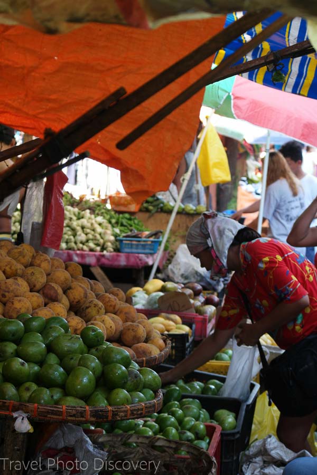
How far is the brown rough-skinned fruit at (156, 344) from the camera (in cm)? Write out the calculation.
Edge pixels: (151, 339), (164, 348)
Physical span: about 9.0 cm
Span in pixels = sqrt((164 - 151)^2 + (348 - 339)^2) = 16 px
Focal length: about 510 px
Depth = focal length * physical span / span in pixels = 510 * 9.0 / 16 = 286.9 cm
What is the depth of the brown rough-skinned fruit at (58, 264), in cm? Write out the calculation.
Edge pixels: (51, 264), (64, 264)
Physical span: about 8.4 cm
Span in pixels = 64 - 51 = 13 px
Depth = focal length * physical span / span in pixels = 510 * 8.4 / 13 = 329.5 cm
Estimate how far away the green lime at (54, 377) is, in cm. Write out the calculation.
Edge pixels: (38, 375), (67, 375)
Physical span: about 11.4 cm
Span in pixels = 67 - 38 = 29 px
Depth = focal length * physical span / span in pixels = 510 * 11.4 / 29 = 200.5 cm
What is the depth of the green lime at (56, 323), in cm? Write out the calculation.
Edge pixels: (46, 320), (69, 326)
Physical span: about 11.1 cm
Span in pixels = sqrt((69 - 46)^2 + (326 - 320)^2) = 24 px
Depth = focal length * physical span / span in pixels = 510 * 11.1 / 24 = 235.9 cm
